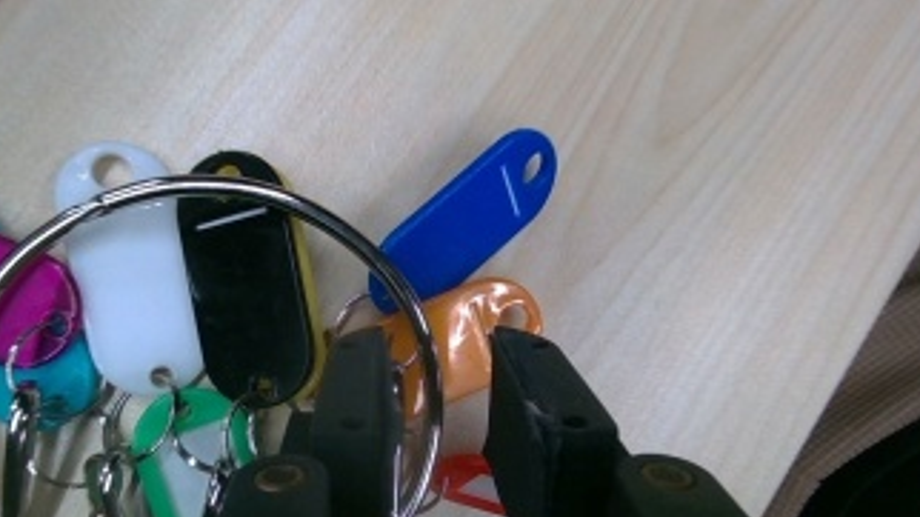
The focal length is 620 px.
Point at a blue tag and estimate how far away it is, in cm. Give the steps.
Location: (467, 212)
Edge pixels: (453, 183), (504, 241)
Span in pixels = sqrt((504 - 453)^2 + (241 - 183)^2) = 77 px
Physical span ≈ 1.5 cm
Distance from the camera = focal length * physical span / span in pixels = 620 * 1.5 / 77 = 12.1 cm
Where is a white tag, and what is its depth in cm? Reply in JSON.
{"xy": [124, 284], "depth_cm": 11.3}
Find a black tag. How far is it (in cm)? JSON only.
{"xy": [247, 304], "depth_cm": 11.3}
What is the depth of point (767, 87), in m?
0.143
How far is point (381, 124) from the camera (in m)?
0.127
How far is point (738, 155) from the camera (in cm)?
14.2
